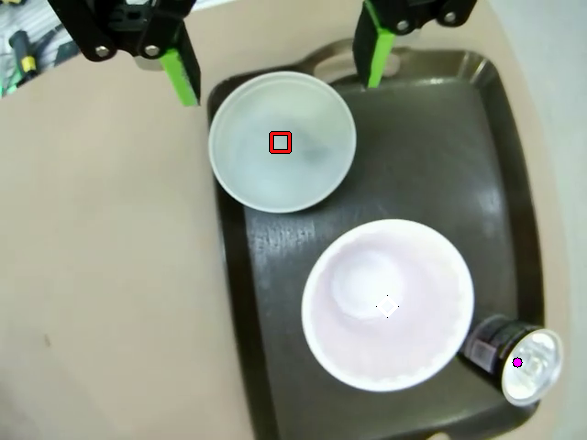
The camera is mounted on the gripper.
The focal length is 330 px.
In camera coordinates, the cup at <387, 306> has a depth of 0.275 m.
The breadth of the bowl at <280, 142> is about 0.126 m.
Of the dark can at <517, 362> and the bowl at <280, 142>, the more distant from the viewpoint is the bowl.
